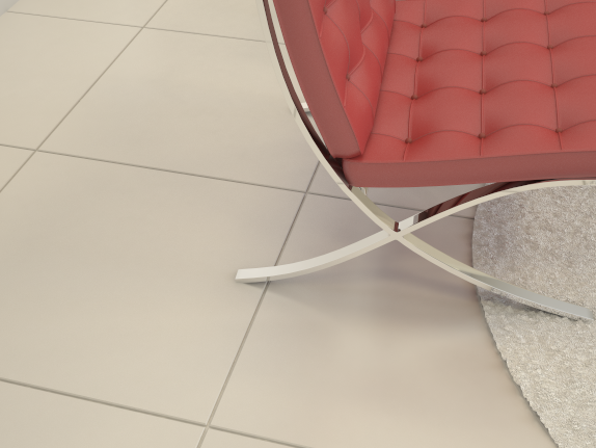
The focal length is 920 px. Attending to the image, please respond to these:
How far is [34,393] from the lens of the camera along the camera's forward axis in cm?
166

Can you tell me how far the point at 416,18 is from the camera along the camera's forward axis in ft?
6.99

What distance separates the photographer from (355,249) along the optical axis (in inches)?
70.7

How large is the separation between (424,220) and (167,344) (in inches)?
21.2

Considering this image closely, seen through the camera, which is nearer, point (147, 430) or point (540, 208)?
point (147, 430)

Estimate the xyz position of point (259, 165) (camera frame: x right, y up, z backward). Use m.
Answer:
(-0.09, 0.14, -2.22)

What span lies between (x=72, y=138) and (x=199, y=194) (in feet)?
1.38

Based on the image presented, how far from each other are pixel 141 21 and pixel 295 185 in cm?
99

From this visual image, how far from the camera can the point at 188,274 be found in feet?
6.28

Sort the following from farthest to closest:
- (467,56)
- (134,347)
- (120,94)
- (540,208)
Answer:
(120,94), (540,208), (467,56), (134,347)

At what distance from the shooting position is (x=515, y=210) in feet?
6.79

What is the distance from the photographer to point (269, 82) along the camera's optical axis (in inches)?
99.7

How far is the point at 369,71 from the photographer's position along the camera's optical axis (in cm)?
174

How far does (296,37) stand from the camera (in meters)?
1.53

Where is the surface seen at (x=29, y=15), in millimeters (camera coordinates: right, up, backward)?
(-856, 665, -2874)

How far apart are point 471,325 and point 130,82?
48.7 inches

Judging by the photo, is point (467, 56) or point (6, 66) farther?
point (6, 66)

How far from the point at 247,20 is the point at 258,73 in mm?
339

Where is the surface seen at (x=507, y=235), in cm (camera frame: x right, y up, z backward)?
(45, -2, -199)

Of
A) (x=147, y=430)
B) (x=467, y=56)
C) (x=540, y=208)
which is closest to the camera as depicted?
(x=147, y=430)

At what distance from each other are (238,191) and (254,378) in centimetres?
57

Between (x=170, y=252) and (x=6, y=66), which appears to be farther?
(x=6, y=66)

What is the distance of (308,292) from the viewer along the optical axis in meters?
1.87
